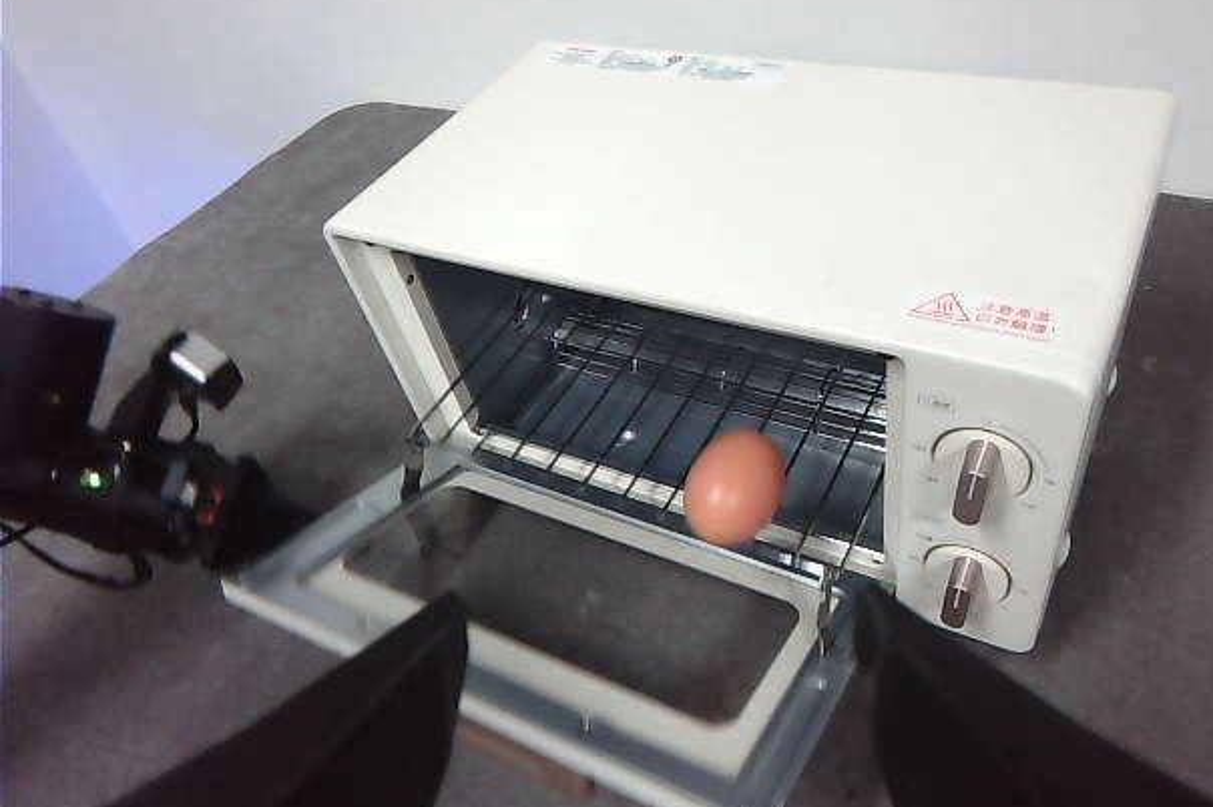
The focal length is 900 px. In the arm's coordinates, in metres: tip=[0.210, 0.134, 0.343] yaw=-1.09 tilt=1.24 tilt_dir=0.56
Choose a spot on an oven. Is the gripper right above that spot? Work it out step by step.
Oven: pixel (649, 253)
Where the gripper would land: below the image
Gap right in the image ≈ -0.027 m
Gap up in the image ≈ 0.264 m
Image right, in the arm's axes = (cos(yaw), sin(yaw)) = (cos(-1.09), sin(-1.09)) = (0.462, -0.887)
Image up, in the arm's axes = (-sin(yaw), cos(yaw)) = (0.887, 0.462)
Move = gap right * image right + gap up * image up = -0.027 * (0.462, -0.887) + 0.264 * (0.887, 0.462) = (0.222, 0.146) m
New position = tip + move = (0.210, 0.134) + (0.222, 0.146) = (0.432, 0.280) m
Length of the move = sqrt(0.222^2 + 0.146^2) = 0.266 m
Lined up (within 0.02 m)? 0.266 >= 0.02, so no
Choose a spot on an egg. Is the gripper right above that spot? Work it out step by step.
Egg: pixel (734, 488)
Where the gripper would land: below the image
Gap right in the image ≈ -0.007 m
Gap up in the image ≈ 0.219 m
Image right, in the arm's axes = (cos(yaw), sin(yaw)) = (cos(-1.09), sin(-1.09)) = (0.462, -0.887)
Image up, in the arm's axes = (-sin(yaw), cos(yaw)) = (0.887, 0.462)
Move = gap right * image right + gap up * image up = -0.007 * (0.462, -0.887) + 0.219 * (0.887, 0.462) = (0.191, 0.107) m
New position = tip + move = (0.210, 0.134) + (0.191, 0.107) = (0.401, 0.241) m
Length of the move = sqrt(0.191^2 + 0.107^2) = 0.219 m
Lined up (within 0.02 m)? 0.219 >= 0.02, so no
